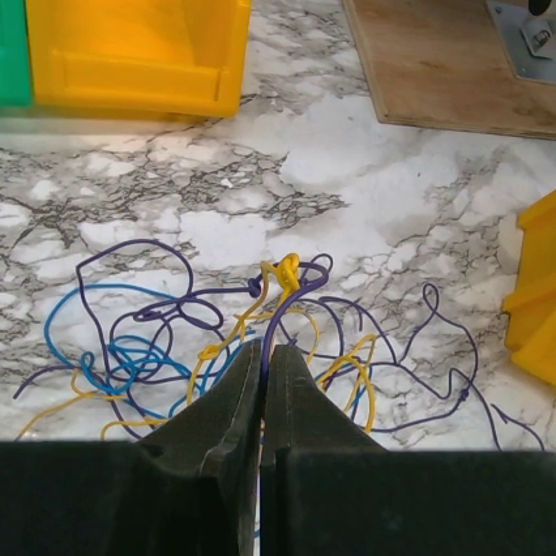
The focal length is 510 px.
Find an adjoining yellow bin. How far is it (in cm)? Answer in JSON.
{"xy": [141, 43], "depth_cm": 35.3}
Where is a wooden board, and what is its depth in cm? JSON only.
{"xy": [437, 69], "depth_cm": 45.6}
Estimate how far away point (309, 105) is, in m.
0.398
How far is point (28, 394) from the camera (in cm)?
25.4
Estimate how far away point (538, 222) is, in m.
0.426
